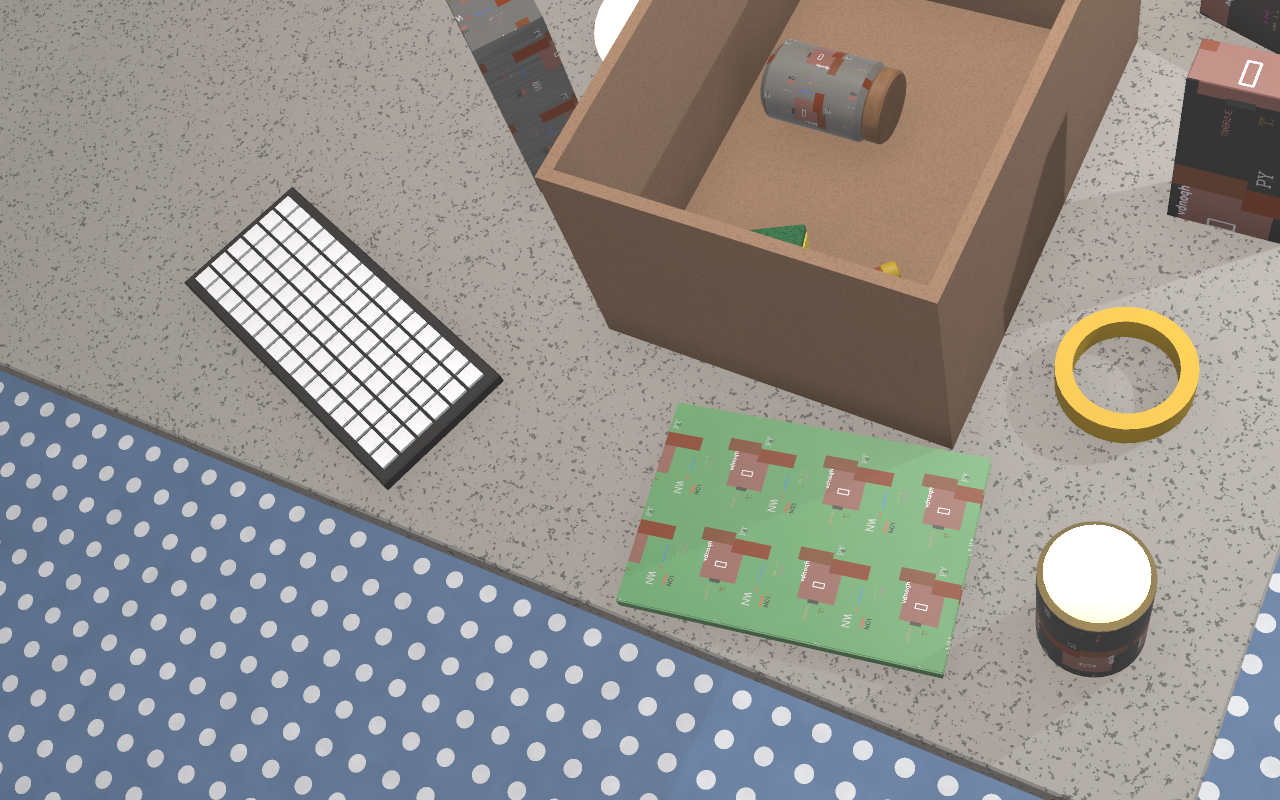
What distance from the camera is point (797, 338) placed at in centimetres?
110.4

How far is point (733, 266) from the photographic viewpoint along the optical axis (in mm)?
1049

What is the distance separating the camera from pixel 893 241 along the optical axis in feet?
4.059

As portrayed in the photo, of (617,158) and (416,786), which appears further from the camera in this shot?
(416,786)

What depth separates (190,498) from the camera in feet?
7.357

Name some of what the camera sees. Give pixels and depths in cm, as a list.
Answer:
- box (519,70): 121.0 cm
- can (1094,598): 96.4 cm

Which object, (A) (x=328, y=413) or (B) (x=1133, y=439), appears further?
(A) (x=328, y=413)

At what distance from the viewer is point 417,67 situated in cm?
144.0

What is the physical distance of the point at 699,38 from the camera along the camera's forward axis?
3.976 ft

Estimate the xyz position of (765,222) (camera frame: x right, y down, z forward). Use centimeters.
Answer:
(10.4, -14.7, 127.3)

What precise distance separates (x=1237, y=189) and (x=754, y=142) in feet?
1.291

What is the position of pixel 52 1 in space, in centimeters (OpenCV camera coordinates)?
(-61.2, -41.5, 159.4)

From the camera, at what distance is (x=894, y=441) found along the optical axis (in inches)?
45.28

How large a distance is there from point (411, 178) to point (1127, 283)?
2.052 feet

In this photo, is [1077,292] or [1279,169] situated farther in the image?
[1077,292]

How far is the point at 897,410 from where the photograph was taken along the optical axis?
113.3 cm

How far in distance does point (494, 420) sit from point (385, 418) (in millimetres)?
90

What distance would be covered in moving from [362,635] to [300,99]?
0.873 meters
